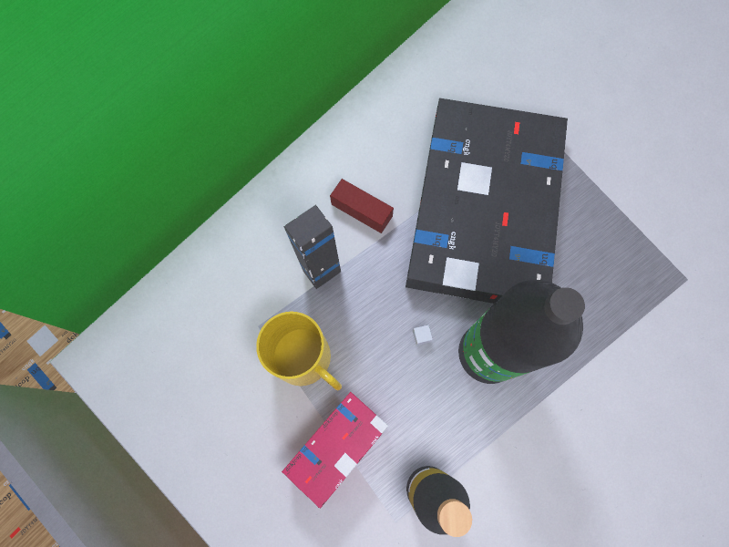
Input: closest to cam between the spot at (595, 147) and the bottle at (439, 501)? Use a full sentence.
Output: Of the spot at (595, 147) and the bottle at (439, 501), the lower depth value goes to the bottle at (439, 501).
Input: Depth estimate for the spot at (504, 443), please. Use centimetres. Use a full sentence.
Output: The z-distance from the camera to the spot at (504, 443) is 71.5 cm.
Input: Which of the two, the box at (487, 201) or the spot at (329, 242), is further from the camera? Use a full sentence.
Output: As for the box at (487, 201) and the spot at (329, 242), the farther away is the box at (487, 201).
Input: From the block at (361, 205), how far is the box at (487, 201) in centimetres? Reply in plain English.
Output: Straight-line distance, the block at (361, 205) to the box at (487, 201): 18.6 cm.
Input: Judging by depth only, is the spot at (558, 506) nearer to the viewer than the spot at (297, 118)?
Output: Yep.
